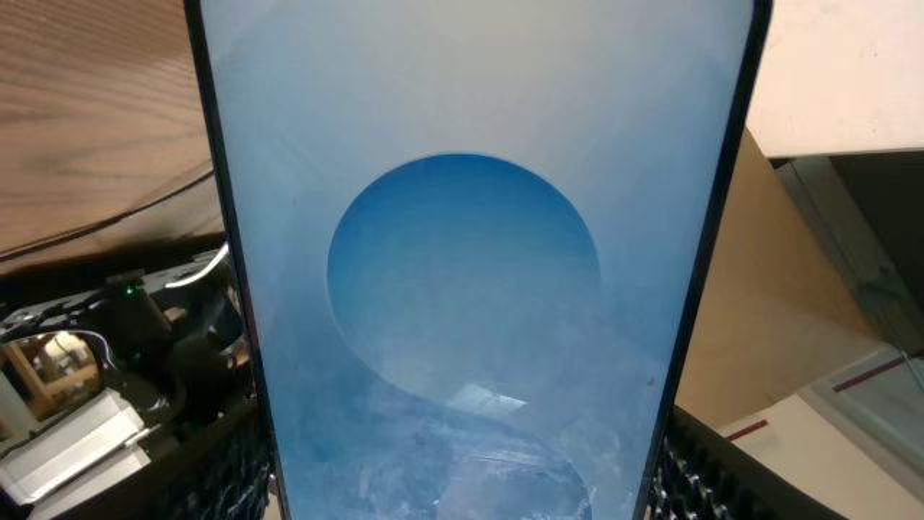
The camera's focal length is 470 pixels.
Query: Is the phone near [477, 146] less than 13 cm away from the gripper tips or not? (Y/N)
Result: Y
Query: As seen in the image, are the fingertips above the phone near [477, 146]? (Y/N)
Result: N
